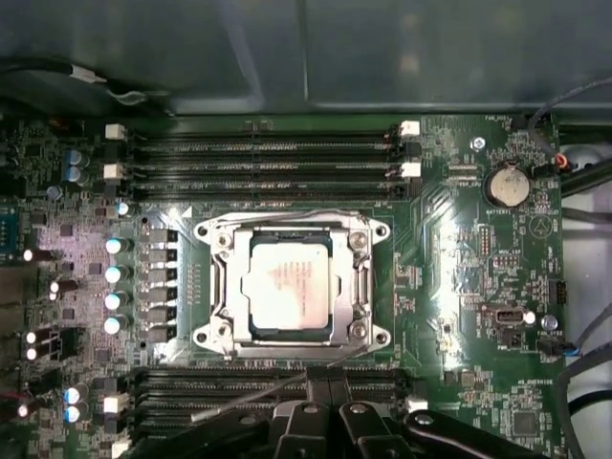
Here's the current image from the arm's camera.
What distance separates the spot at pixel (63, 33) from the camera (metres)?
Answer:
Looks like 0.135 metres.
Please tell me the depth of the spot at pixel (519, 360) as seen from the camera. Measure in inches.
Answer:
Approximately 7.7 inches.
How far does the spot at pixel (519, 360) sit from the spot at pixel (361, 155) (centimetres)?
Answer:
Roughly 13.5 centimetres.
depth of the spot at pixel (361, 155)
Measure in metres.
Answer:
Roughly 0.197 metres from the viewpoint.
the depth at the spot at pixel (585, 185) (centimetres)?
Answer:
Somewhere near 20.8 centimetres.
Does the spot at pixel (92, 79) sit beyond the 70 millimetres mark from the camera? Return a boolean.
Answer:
true
